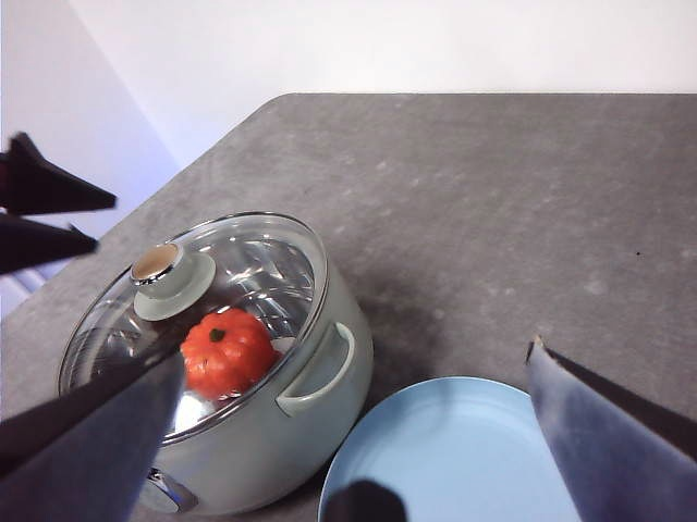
Operator: Q: fingertip offset to the plate at (x=457, y=458) in gripper frame, in m?
Robot: Right: 0.080 m, then down: 0.214 m, then forward: 0.189 m.
Operator: How far are the gripper fingertips from the pumpkin at (x=225, y=352), in m?
Robot: 0.307 m.
